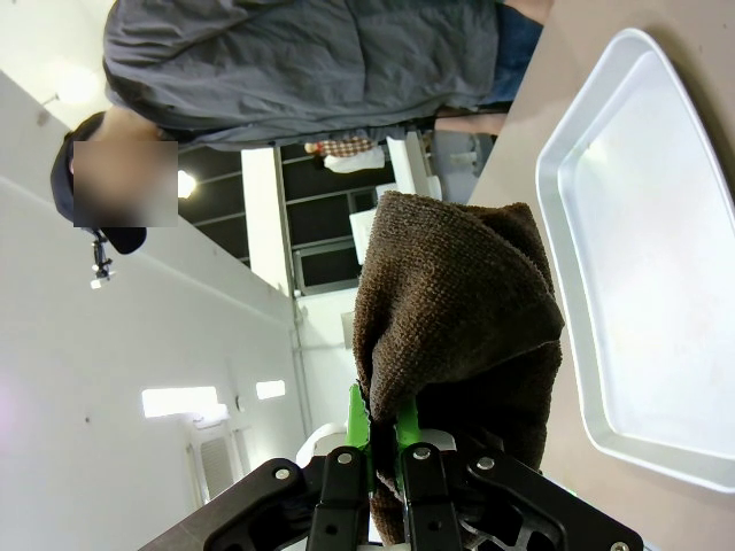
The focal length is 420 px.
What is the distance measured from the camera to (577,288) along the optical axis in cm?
46.3

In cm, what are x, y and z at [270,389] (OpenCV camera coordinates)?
(-110.4, 121.3, 455.6)

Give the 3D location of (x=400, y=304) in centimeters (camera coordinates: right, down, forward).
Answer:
(1.0, 0.7, 12.6)

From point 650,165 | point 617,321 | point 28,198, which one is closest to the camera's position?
point 650,165

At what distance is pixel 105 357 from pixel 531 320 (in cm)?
249.4

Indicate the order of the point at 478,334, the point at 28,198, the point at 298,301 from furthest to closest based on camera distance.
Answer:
the point at 298,301
the point at 28,198
the point at 478,334

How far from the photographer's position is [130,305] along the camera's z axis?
2.39 m

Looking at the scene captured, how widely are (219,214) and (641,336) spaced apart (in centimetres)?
615.1

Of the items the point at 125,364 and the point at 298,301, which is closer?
the point at 125,364

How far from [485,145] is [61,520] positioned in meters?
2.85

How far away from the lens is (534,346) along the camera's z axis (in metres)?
0.13

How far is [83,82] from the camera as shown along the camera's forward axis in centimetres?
199.8

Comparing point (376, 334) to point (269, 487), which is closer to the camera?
point (269, 487)

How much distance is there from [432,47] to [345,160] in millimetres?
4775

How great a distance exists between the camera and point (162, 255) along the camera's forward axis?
9.522ft

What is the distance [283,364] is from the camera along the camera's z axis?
17.105 feet

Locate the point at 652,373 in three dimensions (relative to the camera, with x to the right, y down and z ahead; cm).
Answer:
(27.4, 8.8, 33.3)

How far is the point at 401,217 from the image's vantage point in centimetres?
13.1

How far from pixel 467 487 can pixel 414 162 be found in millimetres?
2127

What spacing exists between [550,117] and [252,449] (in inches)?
152.68

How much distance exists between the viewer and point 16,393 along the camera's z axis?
1330 mm

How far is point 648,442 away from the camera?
0.34 metres

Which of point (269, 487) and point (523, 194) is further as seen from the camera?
point (523, 194)
